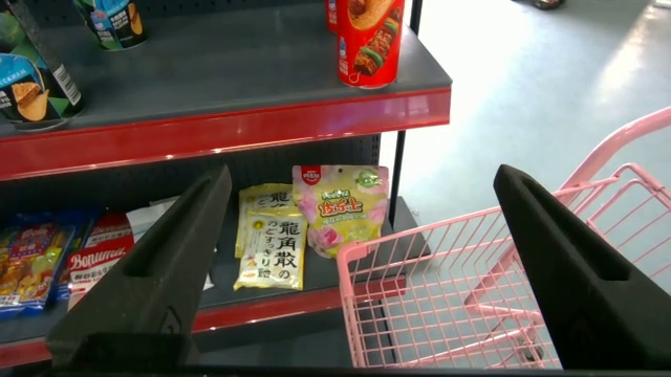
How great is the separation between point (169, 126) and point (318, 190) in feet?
1.037

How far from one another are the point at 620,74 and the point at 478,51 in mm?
868

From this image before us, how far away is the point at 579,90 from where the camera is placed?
2085 mm

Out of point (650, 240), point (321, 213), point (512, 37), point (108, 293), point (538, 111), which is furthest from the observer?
point (512, 37)

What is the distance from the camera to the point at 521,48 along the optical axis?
242.1 centimetres

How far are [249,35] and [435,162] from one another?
1.391 m

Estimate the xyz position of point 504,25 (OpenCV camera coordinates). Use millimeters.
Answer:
(1304, -1277, 2624)

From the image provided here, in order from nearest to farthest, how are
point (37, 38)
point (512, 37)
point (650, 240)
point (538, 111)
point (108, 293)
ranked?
point (108, 293) < point (37, 38) < point (650, 240) < point (538, 111) < point (512, 37)

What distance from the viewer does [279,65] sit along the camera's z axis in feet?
1.347

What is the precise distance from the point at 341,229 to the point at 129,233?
1.529 ft

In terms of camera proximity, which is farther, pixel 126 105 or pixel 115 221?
pixel 115 221

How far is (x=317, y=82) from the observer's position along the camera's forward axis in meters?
0.375

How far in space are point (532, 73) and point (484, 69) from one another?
0.965 ft

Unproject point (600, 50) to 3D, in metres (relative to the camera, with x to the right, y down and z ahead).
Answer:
(1.876, -1.003, 2.427)

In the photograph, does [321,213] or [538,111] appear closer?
[321,213]

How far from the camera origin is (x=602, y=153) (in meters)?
0.492

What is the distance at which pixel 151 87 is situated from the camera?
38.4 centimetres

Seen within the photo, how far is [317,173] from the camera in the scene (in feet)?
2.025

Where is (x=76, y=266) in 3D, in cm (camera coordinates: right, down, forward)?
(-50.2, 14.4, 67.4)

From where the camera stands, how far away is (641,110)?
6.290ft

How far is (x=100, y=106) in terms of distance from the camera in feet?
1.172

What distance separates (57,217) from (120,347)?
906mm
